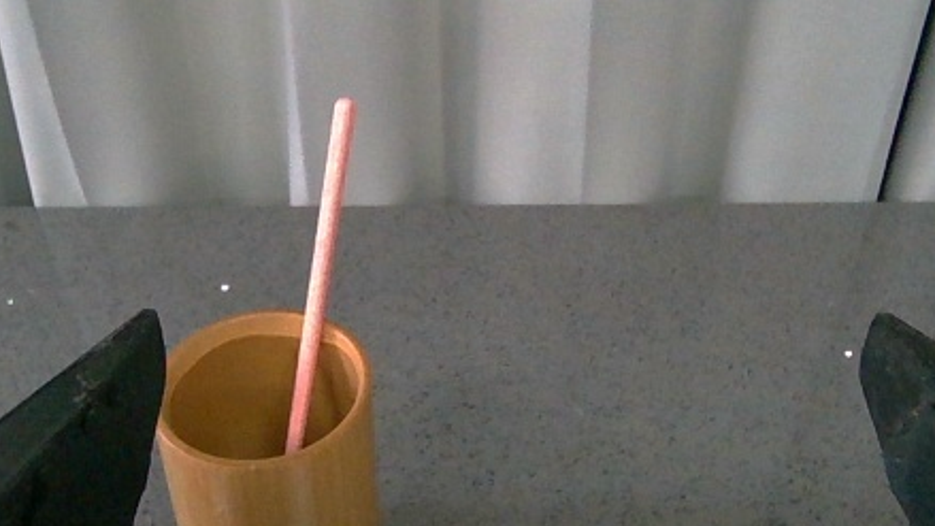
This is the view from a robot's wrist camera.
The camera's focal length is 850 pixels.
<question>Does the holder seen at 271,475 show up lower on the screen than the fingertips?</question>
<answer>Yes</answer>
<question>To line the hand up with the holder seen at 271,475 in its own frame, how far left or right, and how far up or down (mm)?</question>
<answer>Left by 61 millimeters; down by 169 millimeters</answer>
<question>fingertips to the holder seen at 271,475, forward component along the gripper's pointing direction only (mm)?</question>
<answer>115 millimeters</answer>
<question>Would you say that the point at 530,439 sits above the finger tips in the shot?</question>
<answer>No</answer>
